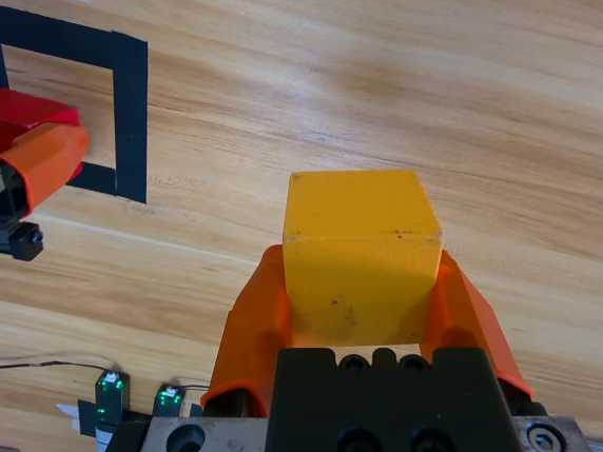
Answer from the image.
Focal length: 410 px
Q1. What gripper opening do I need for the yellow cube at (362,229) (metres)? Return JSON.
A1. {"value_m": 0.043}

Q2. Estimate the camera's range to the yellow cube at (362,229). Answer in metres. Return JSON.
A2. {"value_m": 0.112}

